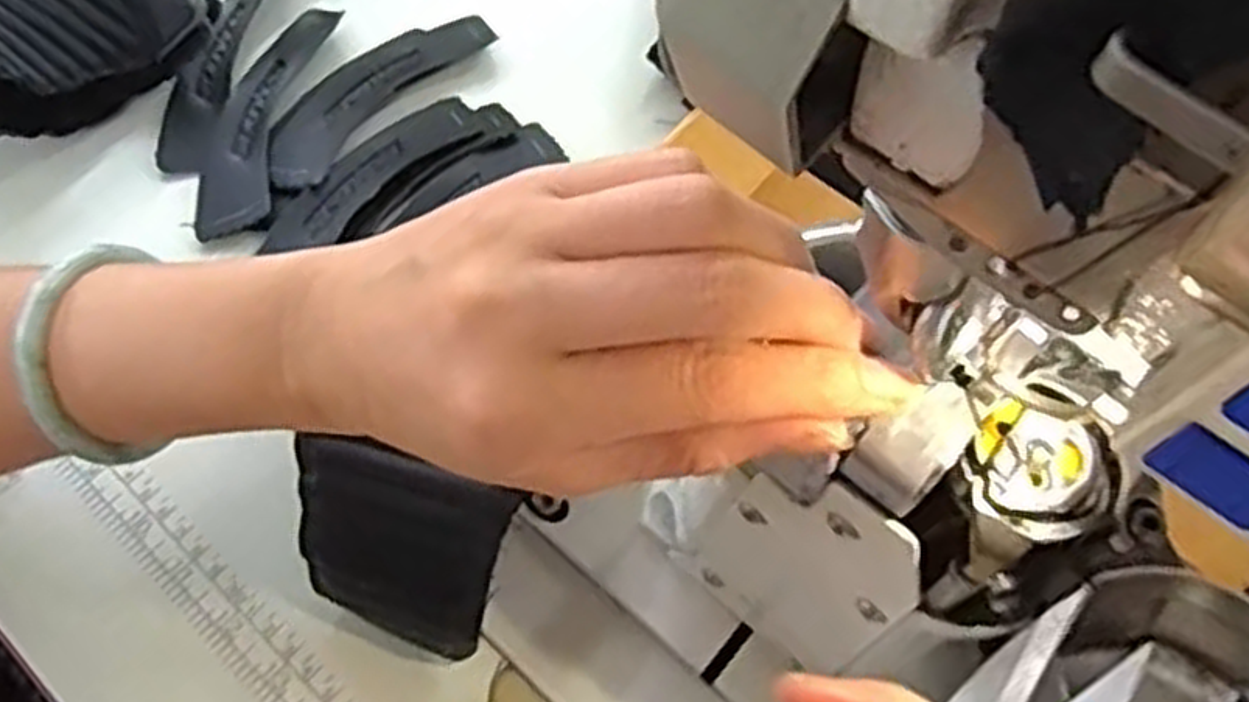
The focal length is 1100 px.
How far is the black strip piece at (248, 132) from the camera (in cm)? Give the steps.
Edges: (298, 16), (219, 241)
Physical size: about 10.8 cm
Size in pixels = sqrt((298 - 219)^2 + (241 - 16)^2) = 238 px
Depth = focal length * physical size / size in pixels = 1100 * 10.8 / 238 = 49.9 cm
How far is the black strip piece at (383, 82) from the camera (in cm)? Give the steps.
Edges: (270, 183), (477, 15)
Physical size: about 12.5 cm
Size in pixels = sqrt((477 - 270)^2 + (183 - 15)^2) = 267 px
Depth = focal length * physical size / size in pixels = 1100 * 12.5 / 267 = 51.5 cm
